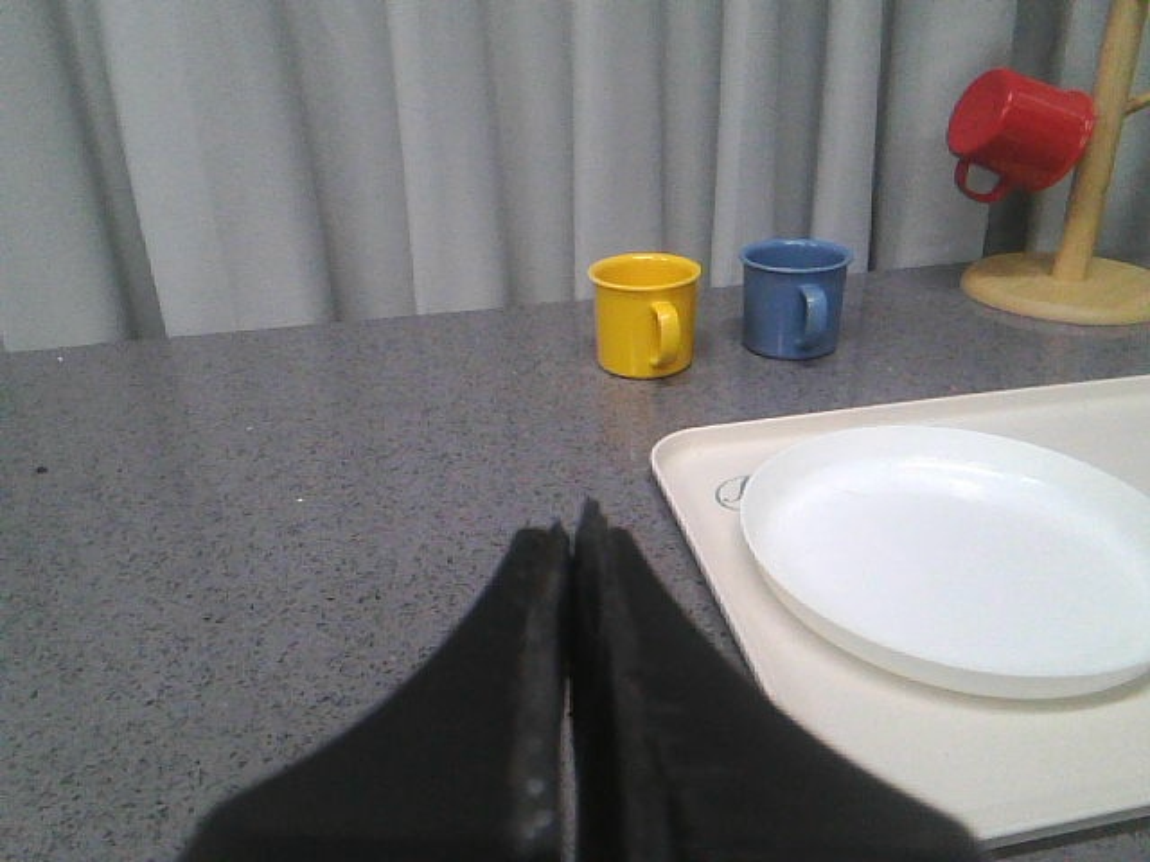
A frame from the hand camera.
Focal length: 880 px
Let's figure out how wide the blue mug at x=793, y=277 is. I need it in centimetres. No need to be exact. Answer in JSON. -> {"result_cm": 6}
The red mug at x=1019, y=126 — how wide is it in reality? I need it in centimetres. No need to be exact. Answer in JSON. -> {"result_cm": 9}
